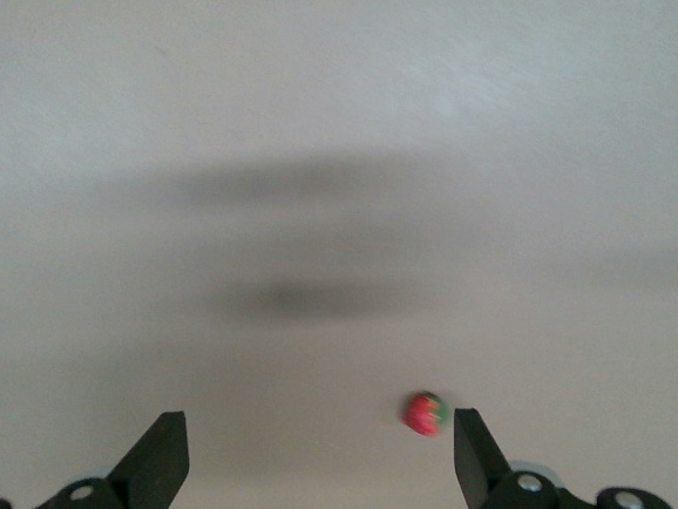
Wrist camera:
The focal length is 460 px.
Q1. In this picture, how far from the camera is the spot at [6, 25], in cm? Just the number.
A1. 33.3

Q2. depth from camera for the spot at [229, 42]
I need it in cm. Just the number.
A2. 32.4

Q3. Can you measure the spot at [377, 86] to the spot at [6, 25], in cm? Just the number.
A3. 27.3

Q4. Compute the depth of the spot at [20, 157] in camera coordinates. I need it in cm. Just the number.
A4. 36.0

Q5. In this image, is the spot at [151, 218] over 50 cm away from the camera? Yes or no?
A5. No

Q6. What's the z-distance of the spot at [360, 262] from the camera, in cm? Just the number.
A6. 36.2

